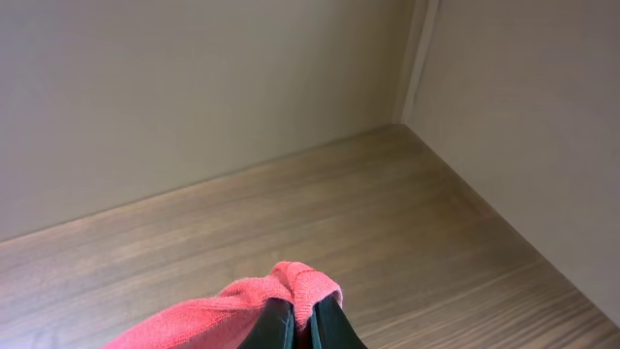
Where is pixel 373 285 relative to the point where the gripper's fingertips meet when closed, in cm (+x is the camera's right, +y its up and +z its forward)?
(12.8, -18.0, 50.7)

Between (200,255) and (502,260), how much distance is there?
623 mm

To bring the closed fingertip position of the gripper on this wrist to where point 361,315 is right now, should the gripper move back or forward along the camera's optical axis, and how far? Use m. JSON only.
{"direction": "forward", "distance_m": 0.468}

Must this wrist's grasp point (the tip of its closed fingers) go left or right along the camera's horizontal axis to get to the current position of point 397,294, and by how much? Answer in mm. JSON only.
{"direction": "right", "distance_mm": 170}

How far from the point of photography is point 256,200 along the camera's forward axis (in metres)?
0.786

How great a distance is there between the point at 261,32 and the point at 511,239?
2.184ft

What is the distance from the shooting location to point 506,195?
0.684 metres

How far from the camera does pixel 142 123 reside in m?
0.673

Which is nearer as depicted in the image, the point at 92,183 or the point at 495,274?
the point at 495,274

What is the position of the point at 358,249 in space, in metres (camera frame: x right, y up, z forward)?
(0.109, -0.160, 0.661)

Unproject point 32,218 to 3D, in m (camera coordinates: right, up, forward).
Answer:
(-0.657, -0.108, 0.744)

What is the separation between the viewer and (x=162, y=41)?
1.881 feet

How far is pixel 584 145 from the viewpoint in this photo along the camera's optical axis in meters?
0.514

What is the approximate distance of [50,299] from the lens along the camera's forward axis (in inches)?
25.10

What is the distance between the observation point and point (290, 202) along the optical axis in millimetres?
771

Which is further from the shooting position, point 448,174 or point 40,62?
point 448,174

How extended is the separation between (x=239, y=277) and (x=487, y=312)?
1.524 feet

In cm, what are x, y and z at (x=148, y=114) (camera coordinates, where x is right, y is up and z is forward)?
(-33.6, 12.5, 66.3)

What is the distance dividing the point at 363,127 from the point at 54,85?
0.709 meters

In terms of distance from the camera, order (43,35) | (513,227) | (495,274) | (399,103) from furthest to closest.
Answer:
(399,103) > (513,227) > (495,274) > (43,35)

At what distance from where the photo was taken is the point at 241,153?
820mm

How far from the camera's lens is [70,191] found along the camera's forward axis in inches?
28.69

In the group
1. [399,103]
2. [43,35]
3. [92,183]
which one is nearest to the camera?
[43,35]

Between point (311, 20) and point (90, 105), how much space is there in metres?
0.469

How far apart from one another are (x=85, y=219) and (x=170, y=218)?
22.5 cm

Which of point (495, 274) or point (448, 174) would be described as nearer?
point (495, 274)

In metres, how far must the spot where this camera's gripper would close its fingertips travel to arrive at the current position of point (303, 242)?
0.601
